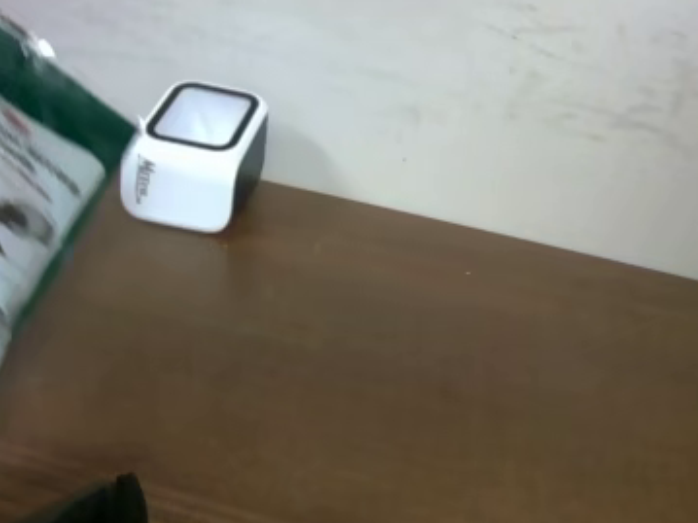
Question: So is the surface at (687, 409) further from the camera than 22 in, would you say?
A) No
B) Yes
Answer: A) No

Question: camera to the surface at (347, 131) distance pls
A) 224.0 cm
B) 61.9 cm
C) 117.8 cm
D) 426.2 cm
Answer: B) 61.9 cm

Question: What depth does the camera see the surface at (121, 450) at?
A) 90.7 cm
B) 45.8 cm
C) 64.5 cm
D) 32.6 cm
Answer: D) 32.6 cm

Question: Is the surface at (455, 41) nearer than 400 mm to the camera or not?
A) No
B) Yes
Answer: A) No

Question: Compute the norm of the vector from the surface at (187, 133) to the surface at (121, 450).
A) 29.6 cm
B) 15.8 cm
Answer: A) 29.6 cm

